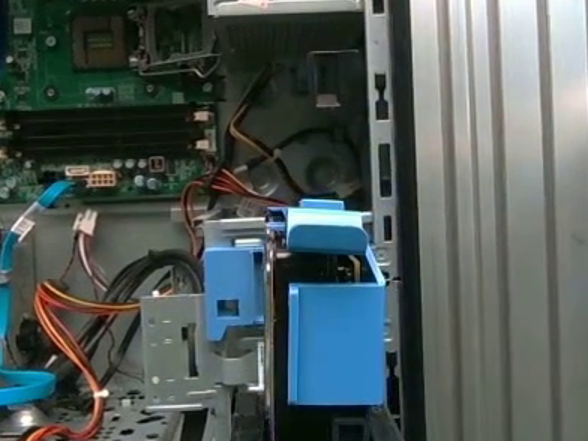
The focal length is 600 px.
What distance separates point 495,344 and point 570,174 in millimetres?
147

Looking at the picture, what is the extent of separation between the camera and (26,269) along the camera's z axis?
43.6 centimetres

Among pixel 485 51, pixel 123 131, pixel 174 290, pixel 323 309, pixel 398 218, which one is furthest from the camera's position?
pixel 485 51

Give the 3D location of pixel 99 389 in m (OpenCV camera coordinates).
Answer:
(-0.125, 0.108, 0.382)

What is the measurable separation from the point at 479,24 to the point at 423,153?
11.1 centimetres

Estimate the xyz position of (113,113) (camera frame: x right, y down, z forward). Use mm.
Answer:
(-134, -79, 432)

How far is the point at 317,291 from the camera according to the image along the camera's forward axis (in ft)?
0.403

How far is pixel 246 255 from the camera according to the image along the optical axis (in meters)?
0.295

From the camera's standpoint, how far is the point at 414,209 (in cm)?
29.7

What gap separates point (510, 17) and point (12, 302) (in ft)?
1.414

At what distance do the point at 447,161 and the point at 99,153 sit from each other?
0.878 ft

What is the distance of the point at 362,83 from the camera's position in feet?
0.997

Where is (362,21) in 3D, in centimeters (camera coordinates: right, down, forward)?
(3.7, -10.8, 31.6)

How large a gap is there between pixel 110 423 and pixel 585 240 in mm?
382

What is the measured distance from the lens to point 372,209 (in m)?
0.302

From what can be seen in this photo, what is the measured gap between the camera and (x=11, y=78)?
0.431 m

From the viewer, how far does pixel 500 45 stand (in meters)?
0.465

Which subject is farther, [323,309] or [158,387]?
[158,387]

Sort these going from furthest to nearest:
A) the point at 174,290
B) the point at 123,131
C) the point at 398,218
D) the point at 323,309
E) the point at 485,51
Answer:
the point at 485,51
the point at 123,131
the point at 174,290
the point at 398,218
the point at 323,309

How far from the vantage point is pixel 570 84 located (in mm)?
469

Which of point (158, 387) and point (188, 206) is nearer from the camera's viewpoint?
point (158, 387)

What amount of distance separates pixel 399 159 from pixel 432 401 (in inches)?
10.33

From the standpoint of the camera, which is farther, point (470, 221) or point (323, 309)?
point (470, 221)
